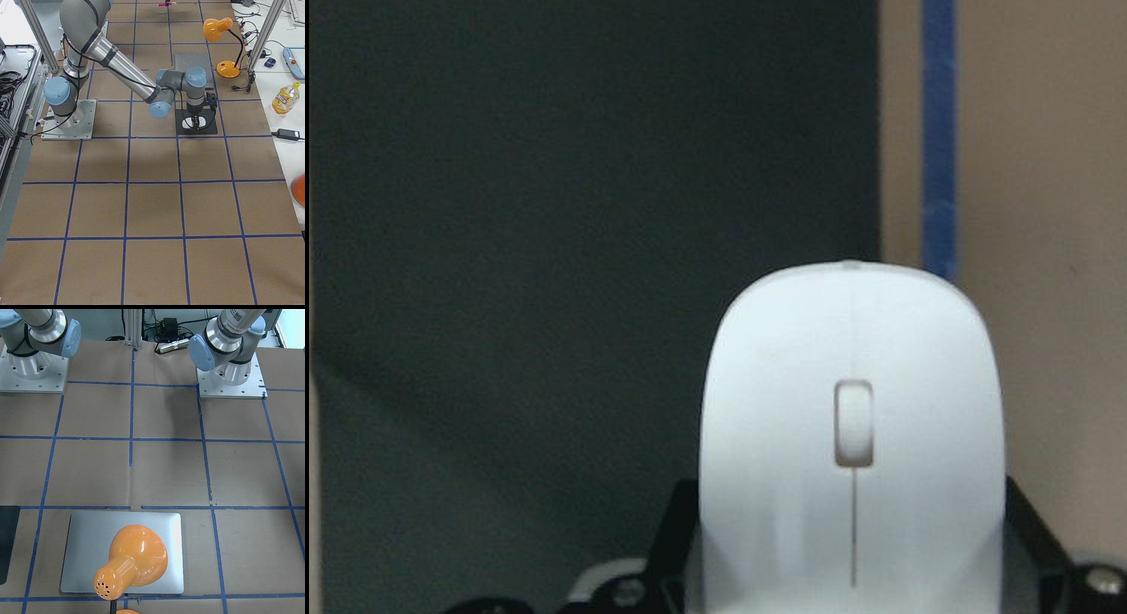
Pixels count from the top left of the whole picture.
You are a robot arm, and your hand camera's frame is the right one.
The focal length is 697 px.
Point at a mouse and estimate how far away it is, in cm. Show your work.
Position in the image: (852, 443)
Opposite edges: (700, 438), (1003, 449)
Apparent size = sqrt((1003 - 700)^2 + (449 - 438)^2) = 303 px
Real size: about 5.7 cm
Distance = focal length * real size / apparent size = 697 * 5.7 / 303 = 13.1 cm
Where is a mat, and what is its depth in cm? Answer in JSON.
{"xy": [580, 171], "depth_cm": 19.1}
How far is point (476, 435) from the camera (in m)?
0.19
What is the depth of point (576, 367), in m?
0.19
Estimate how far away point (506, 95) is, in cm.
19.2
